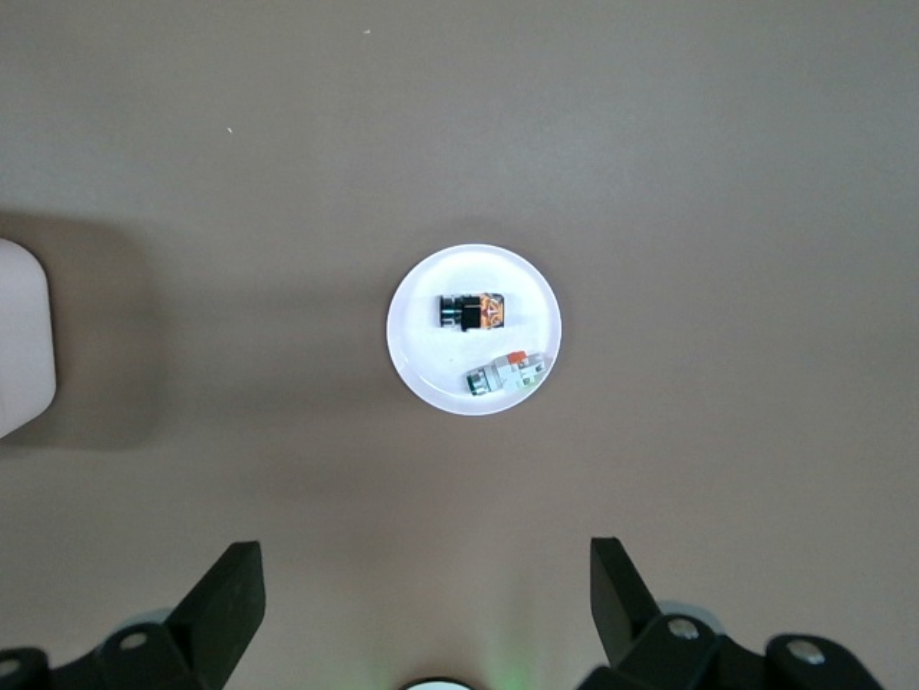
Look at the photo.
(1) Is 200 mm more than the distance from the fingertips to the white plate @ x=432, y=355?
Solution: Nope
